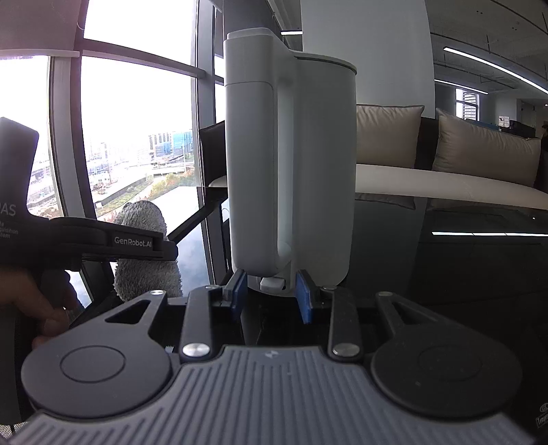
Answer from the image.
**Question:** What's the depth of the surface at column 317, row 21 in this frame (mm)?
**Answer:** 1387 mm

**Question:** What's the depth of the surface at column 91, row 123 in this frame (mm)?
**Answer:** 1010 mm

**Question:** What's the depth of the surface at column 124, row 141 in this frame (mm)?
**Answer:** 1302 mm

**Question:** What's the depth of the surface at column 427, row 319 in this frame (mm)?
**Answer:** 70 mm

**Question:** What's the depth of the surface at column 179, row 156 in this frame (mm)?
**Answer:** 1986 mm

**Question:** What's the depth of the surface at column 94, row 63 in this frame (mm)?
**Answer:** 907 mm

